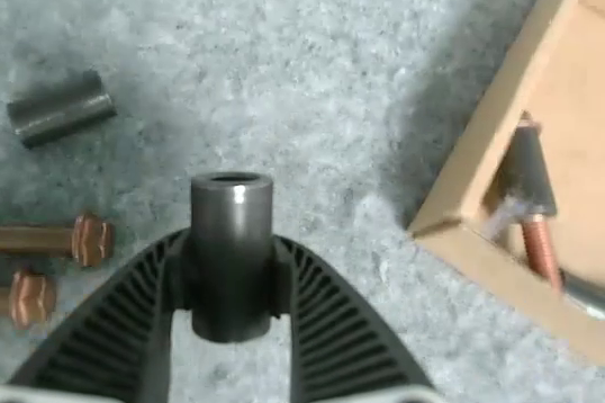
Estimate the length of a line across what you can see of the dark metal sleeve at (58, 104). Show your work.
Physical span ≈ 1.7 cm
Edge pixels: (51, 87), (70, 133)
Span in the image = √((70 - 51)² + (133 - 87)²) = 50 px
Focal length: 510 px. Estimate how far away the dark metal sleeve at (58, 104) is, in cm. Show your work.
Depth = focal length × physical span / span in the image = 510 × 1.7 / 50 = 17.3 cm
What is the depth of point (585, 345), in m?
0.175
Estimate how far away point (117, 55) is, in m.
0.199
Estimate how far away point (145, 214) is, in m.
0.180
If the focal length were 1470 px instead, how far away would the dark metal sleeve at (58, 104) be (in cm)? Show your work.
Depth = focal length × physical span / span in the image = 1470 × 1.7 / 50 = 50.0 cm
